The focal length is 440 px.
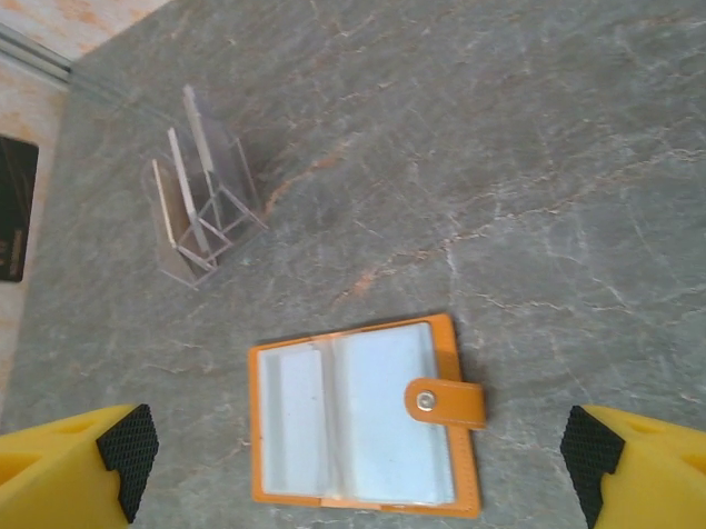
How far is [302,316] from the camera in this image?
30.8 cm

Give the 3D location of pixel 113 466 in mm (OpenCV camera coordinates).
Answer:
(-44, 37, 79)

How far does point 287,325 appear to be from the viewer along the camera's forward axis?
315 mm

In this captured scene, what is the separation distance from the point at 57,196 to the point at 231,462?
47.8 cm

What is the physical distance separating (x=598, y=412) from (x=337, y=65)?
0.318 metres

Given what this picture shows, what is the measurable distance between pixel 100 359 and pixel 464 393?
1.298 feet

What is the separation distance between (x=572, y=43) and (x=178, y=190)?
289mm

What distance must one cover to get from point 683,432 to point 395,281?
20.0cm

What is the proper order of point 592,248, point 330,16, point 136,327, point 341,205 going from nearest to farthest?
point 592,248
point 341,205
point 330,16
point 136,327

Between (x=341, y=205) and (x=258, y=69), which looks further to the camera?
(x=258, y=69)

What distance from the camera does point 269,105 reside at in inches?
14.62

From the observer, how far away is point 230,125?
39.7 cm

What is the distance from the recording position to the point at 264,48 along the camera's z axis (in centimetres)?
39.1

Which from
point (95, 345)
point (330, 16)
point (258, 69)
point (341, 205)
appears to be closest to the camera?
point (341, 205)

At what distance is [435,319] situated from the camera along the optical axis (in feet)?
0.806

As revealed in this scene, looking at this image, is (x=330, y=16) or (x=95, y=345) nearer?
(x=330, y=16)

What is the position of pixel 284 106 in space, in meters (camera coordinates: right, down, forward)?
(-0.057, -0.132, 0.361)

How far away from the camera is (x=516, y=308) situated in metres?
0.228

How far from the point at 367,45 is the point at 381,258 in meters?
0.165

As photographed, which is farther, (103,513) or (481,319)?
(481,319)

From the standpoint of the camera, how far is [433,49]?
287 mm

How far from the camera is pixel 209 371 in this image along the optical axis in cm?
35.2

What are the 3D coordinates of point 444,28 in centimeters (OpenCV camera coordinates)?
(6.1, -15.7, 28.5)
